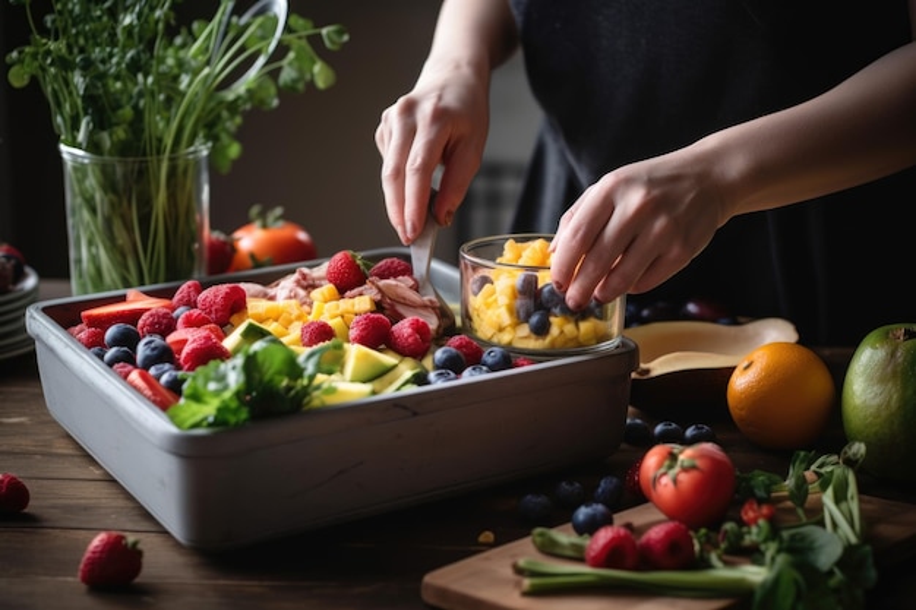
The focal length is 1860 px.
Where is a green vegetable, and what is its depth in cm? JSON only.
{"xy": [250, 385], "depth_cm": 113.7}
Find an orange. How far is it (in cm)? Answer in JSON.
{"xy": [782, 395], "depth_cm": 131.2}
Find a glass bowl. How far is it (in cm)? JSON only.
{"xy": [528, 302], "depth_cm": 130.0}
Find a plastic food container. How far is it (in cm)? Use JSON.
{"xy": [329, 438], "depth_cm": 117.2}
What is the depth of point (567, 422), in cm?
127.5
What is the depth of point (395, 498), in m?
1.21
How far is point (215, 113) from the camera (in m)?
1.62
